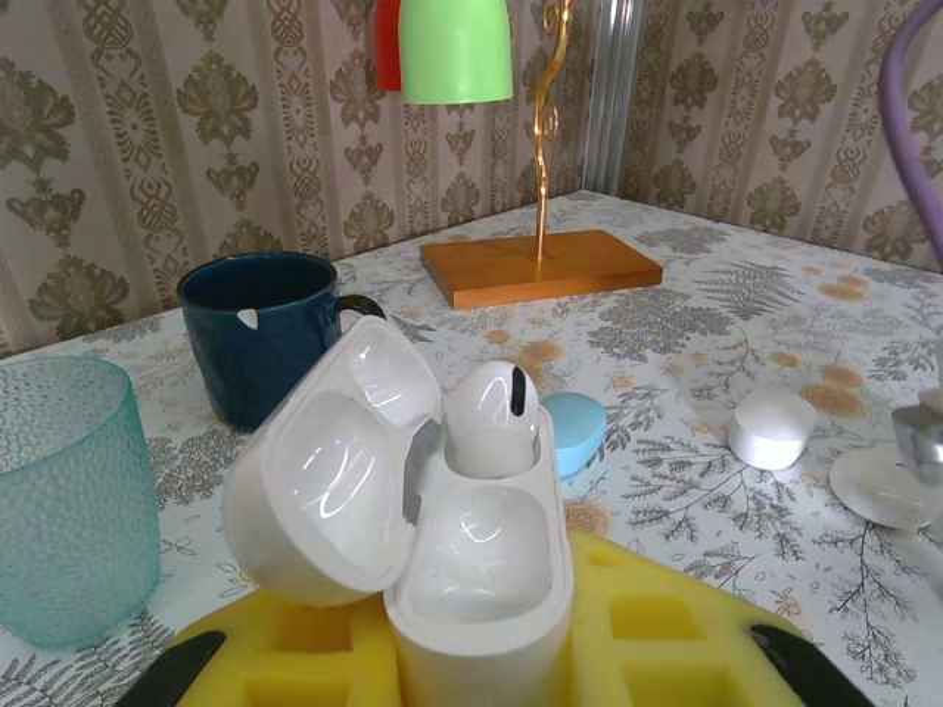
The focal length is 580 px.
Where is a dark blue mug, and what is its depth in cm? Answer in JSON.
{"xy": [260, 310], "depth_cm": 29.9}
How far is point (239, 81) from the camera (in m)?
0.48
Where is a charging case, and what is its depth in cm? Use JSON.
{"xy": [348, 508], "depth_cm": 6.2}
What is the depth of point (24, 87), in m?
0.38
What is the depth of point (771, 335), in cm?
47.4
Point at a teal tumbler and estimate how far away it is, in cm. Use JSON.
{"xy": [80, 538], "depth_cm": 19.8}
